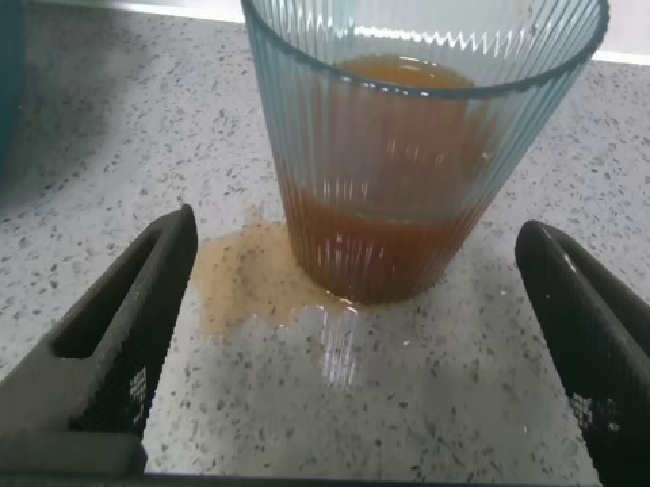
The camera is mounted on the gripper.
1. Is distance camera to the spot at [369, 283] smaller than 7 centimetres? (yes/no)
no
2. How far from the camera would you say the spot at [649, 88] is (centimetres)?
Estimated at 25.1 centimetres.
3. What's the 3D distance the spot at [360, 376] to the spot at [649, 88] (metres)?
I'd say 0.238 metres.
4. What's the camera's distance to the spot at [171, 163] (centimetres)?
The depth is 21.2 centimetres.
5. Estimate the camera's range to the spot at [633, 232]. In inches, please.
That's 7.8 inches.
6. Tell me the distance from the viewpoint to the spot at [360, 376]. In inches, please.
6.3 inches or so.
